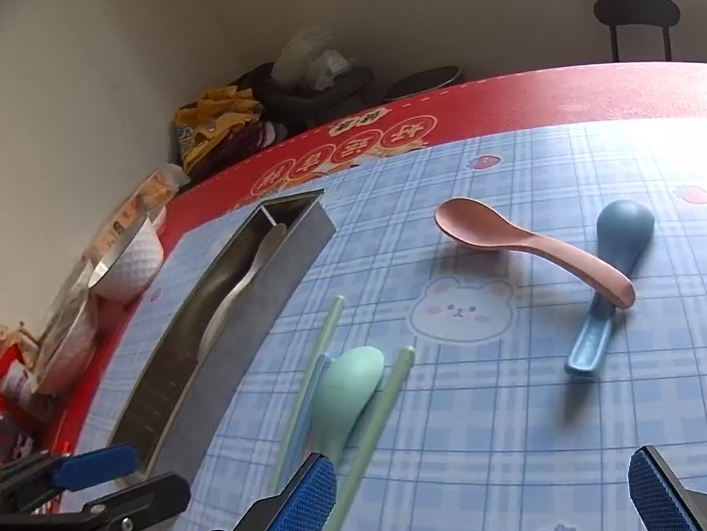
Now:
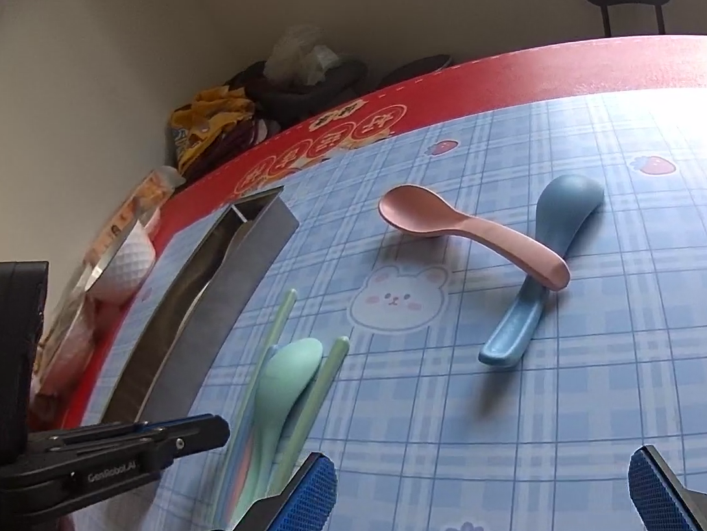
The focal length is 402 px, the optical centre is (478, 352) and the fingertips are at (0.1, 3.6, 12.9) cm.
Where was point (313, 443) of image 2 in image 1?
[383, 454]
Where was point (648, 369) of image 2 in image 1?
out of view
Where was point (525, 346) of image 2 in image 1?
[602, 359]
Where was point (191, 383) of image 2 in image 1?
[224, 389]
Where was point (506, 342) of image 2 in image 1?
[587, 356]
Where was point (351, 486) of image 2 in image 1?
[433, 496]
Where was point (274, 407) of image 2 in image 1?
[338, 417]
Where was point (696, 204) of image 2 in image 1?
out of view
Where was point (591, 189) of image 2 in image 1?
[644, 214]
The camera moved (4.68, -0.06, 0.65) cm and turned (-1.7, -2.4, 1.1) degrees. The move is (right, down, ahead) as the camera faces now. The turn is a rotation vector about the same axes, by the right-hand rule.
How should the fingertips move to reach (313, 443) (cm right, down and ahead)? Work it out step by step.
In image 1: (383, 454)
Lens distortion: too large to triangulate
Estimated depth ≈ 19.5 cm
Right of the camera ≈ -8.7 cm
Down from the camera ≈ 4.8 cm
Offset = (right, down, depth) - fingertips = (-8.7, 4.8, 19.5) - (0.1, 3.6, 12.9) = (-8.8, 1.2, 6.6) cm
Would closing now pinch that exact spot? no
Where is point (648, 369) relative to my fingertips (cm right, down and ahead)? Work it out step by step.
In image 1: out of view, so can't triangulate
Estimated depth ≈ 16.0 cm
Right of the camera ≈ 7.2 cm
Down from the camera ≈ 0.7 cm
Offset = (right, down, depth) - fingertips = (7.2, 0.7, 16.0) - (0.1, 3.6, 12.9) = (7.1, -2.9, 3.1) cm
Would closing now pinch that exact spot? no
